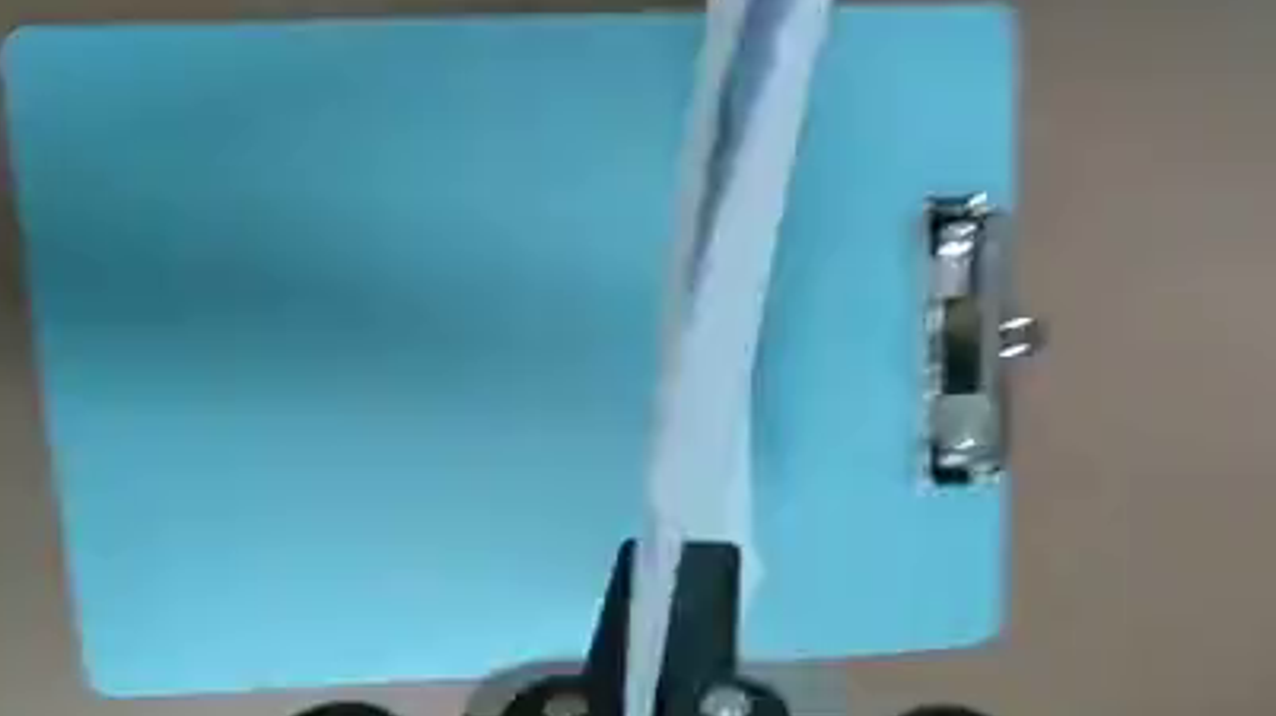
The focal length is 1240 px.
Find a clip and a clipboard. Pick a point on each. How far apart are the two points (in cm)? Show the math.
Clip: at (959, 338), depth ≈ 40.8 cm
Clipboard: at (367, 316), depth ≈ 38.9 cm
Difference across the image ≈ 19.0 cm
Depth difference = 40.8 - 38.9 = 1.9 cm
Straight-line distance = √(difference across the image² + depth difference²) = √(19.0² + 1.9²) = 19.1 cm
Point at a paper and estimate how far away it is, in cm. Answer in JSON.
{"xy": [778, 62], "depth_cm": 11.1}
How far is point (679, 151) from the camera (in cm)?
38.7
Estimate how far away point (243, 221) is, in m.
0.380
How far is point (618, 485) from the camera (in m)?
0.408
